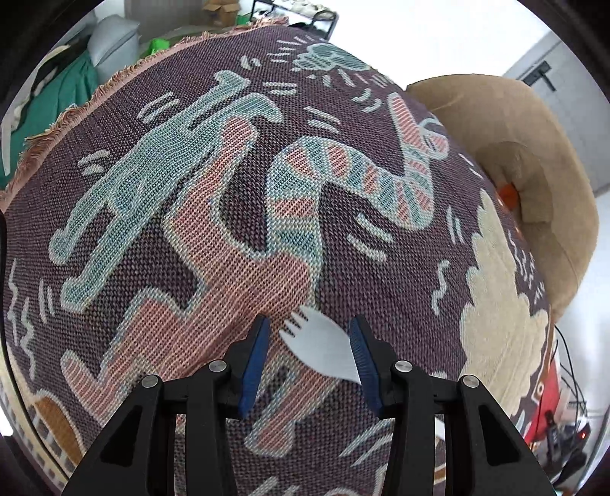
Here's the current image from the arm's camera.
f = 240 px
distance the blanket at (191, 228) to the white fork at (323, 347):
10 cm
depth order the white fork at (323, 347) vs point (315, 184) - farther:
point (315, 184)
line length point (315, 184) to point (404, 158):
10 cm
